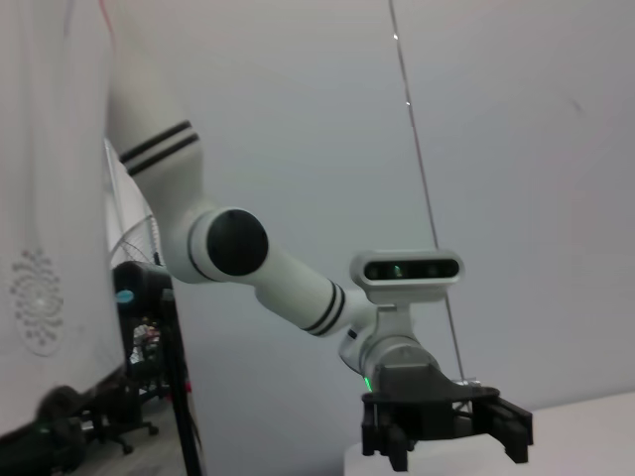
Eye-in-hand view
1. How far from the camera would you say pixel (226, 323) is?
Around 89 centimeters
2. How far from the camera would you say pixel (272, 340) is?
Around 89 centimeters
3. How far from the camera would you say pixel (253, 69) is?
Around 88 centimeters
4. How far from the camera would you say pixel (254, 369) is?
Around 89 centimeters
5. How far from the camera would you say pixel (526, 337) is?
Around 89 centimeters
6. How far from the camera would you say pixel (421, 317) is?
Around 89 centimeters
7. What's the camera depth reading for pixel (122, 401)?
Around 422 centimeters
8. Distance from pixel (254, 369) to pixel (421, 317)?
Around 26 centimeters
